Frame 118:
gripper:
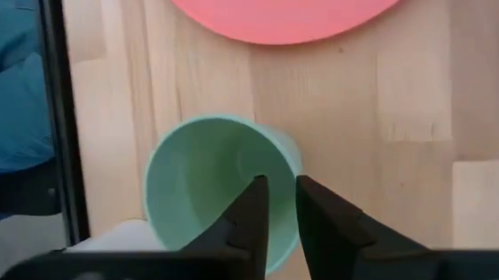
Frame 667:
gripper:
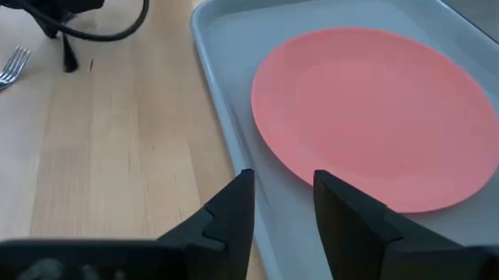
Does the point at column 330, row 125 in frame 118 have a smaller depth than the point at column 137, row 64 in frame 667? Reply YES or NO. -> YES
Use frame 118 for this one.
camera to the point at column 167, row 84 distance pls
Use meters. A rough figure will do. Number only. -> 0.25
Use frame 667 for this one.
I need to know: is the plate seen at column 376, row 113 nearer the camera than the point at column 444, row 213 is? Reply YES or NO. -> NO
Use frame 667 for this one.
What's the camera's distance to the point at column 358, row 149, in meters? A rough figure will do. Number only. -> 0.27
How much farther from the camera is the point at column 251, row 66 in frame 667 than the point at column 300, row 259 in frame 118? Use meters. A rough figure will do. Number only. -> 0.13
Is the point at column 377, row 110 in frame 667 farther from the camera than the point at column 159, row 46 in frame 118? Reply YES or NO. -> YES
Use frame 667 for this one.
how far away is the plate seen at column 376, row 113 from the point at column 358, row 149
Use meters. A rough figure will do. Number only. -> 0.06
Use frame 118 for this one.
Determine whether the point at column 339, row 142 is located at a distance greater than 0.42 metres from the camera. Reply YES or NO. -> NO
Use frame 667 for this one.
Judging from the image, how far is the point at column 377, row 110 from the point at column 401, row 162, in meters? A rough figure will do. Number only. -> 0.07
